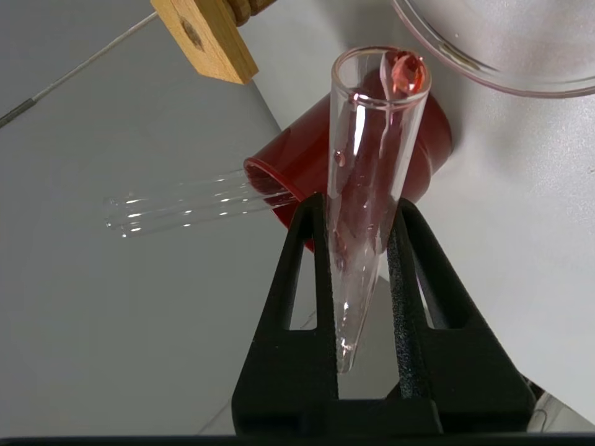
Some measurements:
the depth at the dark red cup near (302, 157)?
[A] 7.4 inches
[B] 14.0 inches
A
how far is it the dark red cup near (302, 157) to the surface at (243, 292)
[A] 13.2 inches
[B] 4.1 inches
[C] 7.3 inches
A
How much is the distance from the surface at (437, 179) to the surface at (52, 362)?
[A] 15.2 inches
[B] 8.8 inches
A
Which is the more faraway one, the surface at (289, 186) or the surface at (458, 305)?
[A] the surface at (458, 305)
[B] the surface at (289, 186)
B
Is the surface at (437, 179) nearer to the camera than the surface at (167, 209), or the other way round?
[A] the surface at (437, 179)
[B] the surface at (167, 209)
A
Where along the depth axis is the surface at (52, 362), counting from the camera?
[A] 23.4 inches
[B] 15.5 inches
B
